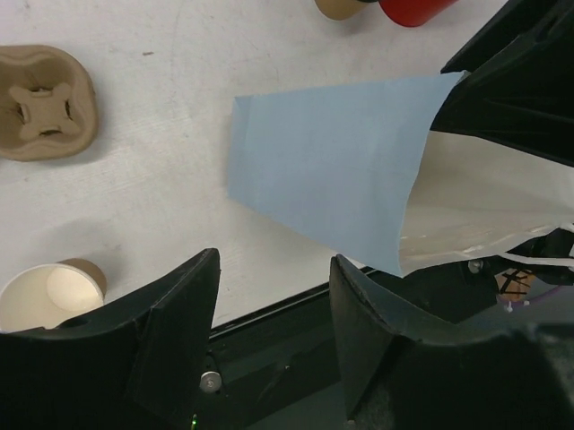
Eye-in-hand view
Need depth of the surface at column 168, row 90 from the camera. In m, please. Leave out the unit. 0.420
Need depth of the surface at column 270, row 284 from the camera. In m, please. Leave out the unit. 0.478
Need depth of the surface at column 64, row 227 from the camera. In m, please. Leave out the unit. 0.399
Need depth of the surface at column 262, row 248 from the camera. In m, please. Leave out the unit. 0.470
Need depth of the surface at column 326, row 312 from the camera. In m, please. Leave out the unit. 0.506
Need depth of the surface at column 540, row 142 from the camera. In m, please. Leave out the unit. 0.155
